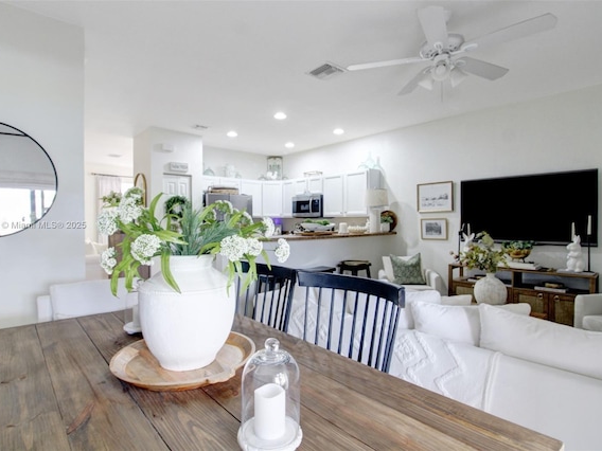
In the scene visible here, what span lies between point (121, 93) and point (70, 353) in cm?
337

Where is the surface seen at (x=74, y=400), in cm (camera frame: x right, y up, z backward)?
(-61, -47, -89)

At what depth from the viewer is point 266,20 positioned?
241 centimetres

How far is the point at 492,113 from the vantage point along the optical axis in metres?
4.56

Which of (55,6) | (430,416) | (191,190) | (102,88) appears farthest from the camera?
(191,190)

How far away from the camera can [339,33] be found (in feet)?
8.52

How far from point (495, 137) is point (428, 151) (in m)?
0.91

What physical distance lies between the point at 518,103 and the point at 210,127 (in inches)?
166

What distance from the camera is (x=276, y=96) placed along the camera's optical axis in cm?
391

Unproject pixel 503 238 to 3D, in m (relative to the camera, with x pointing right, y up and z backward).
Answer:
(2.63, -0.17, -4.48)

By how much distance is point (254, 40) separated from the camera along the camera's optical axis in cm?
268

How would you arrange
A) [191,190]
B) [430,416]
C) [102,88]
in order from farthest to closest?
[191,190]
[102,88]
[430,416]

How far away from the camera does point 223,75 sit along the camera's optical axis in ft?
10.9

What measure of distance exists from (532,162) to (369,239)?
2.31 metres

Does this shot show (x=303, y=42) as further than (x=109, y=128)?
No

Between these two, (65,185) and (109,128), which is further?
(109,128)

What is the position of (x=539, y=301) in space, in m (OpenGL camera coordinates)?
(2.68, -0.85, -3.89)

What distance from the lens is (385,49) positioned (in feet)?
9.42

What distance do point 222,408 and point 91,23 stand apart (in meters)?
2.81

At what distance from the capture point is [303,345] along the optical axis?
1.31 meters

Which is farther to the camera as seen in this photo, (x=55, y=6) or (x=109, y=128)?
(x=109, y=128)

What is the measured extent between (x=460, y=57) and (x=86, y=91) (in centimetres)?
371

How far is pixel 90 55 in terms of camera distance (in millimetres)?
2847
